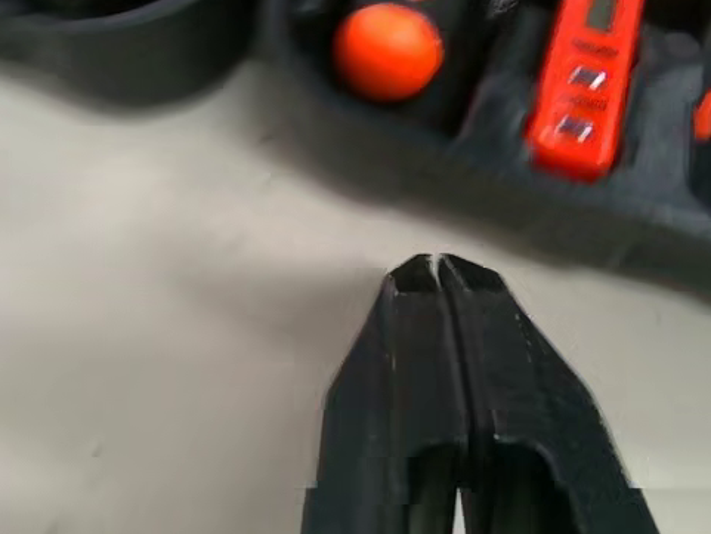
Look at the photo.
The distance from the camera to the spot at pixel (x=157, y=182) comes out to 11.3 centimetres.
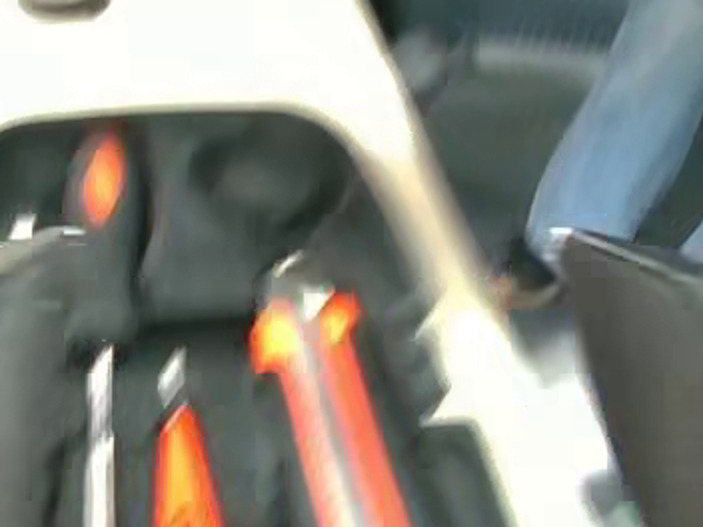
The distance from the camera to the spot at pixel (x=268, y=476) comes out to 20.2 centimetres.
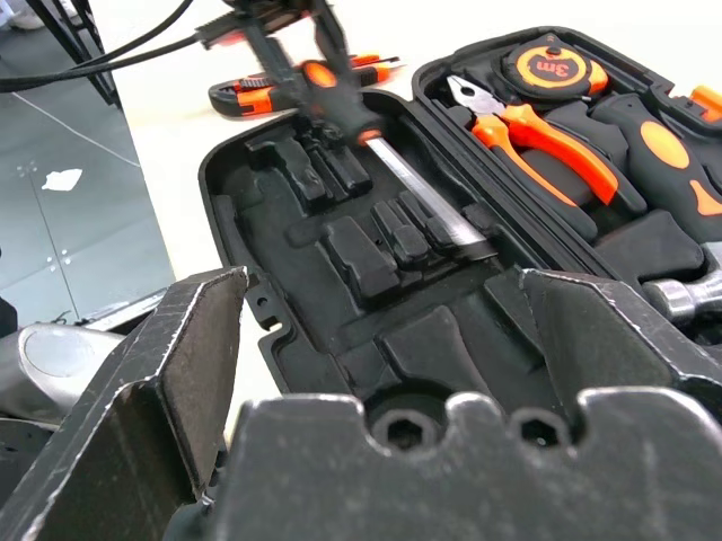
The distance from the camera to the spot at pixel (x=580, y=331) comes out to 7.8 centimetres.
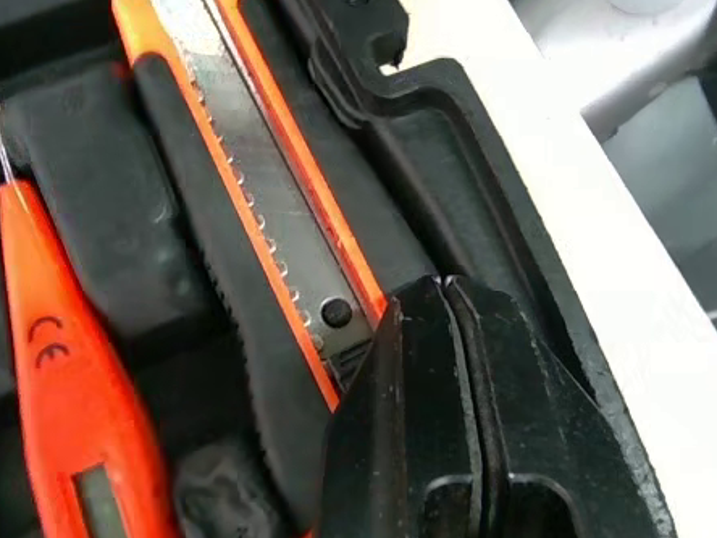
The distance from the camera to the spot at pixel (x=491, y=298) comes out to 9.3 centimetres.
